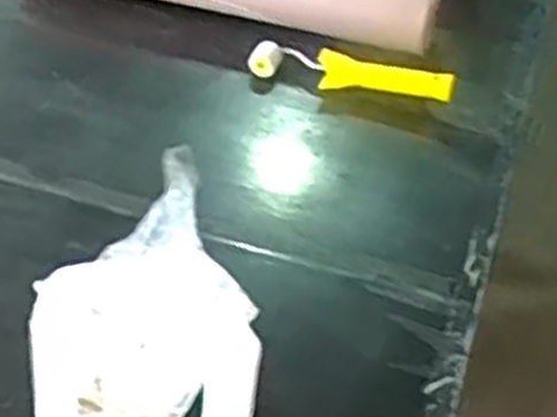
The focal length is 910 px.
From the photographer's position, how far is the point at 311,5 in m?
1.095

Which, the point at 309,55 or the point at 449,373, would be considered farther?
the point at 309,55

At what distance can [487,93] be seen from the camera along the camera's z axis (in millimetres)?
961

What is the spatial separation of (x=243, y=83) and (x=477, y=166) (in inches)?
10.32

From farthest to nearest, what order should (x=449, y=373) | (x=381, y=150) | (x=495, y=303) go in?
(x=495, y=303), (x=381, y=150), (x=449, y=373)

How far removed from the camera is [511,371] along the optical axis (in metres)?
2.070

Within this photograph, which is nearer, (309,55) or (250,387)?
(250,387)

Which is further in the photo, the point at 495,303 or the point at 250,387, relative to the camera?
the point at 495,303

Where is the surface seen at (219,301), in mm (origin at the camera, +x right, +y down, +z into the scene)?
(-38, 59, 583)

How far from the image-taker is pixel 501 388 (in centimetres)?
205.8

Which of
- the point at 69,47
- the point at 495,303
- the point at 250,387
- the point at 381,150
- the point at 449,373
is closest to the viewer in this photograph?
the point at 250,387

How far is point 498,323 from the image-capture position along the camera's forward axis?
6.821 feet

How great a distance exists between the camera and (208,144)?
0.908m

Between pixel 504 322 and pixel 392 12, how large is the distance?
1206mm

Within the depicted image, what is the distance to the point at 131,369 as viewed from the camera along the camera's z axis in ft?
1.970

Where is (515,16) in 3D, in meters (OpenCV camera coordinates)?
(0.331, -0.268, 1.257)

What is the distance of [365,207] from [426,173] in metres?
0.093

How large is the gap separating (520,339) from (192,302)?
5.343 feet

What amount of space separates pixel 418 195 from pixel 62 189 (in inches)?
12.57

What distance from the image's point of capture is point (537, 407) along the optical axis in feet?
6.824

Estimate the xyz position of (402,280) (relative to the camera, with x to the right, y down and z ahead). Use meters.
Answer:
(0.101, 0.059, 0.740)

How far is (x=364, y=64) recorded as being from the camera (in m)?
0.944

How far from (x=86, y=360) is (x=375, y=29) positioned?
61.3 centimetres
